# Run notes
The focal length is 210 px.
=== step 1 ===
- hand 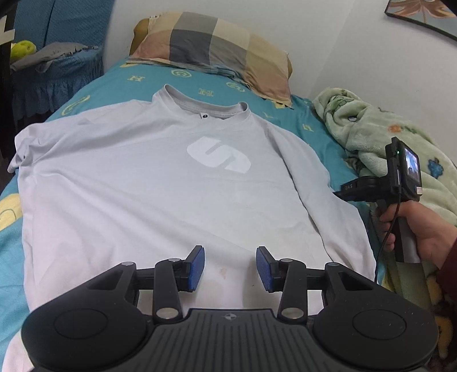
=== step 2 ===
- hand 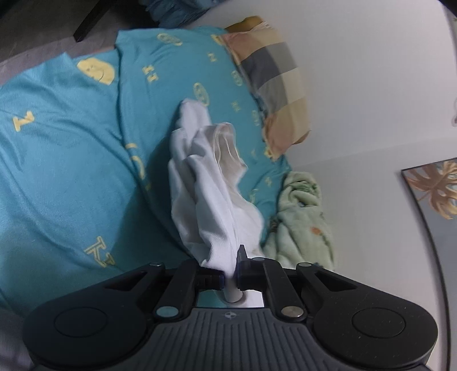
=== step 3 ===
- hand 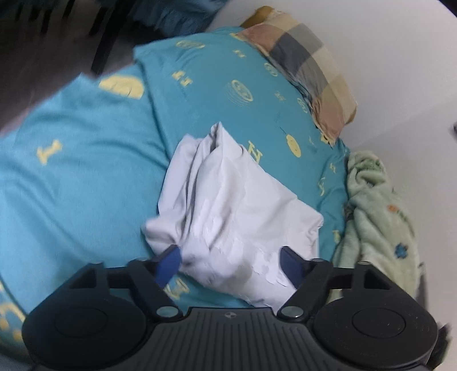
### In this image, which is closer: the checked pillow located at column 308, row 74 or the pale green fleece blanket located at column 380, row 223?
pale green fleece blanket

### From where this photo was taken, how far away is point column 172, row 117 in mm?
310

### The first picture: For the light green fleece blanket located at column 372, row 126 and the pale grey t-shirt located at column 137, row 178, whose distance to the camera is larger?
light green fleece blanket

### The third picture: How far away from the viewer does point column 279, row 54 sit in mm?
779

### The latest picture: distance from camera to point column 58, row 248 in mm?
149

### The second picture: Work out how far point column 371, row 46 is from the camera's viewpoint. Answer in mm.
834

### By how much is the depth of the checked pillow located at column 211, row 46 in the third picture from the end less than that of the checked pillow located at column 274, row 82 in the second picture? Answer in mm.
190

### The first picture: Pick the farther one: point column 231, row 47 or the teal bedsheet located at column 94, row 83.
point column 231, row 47

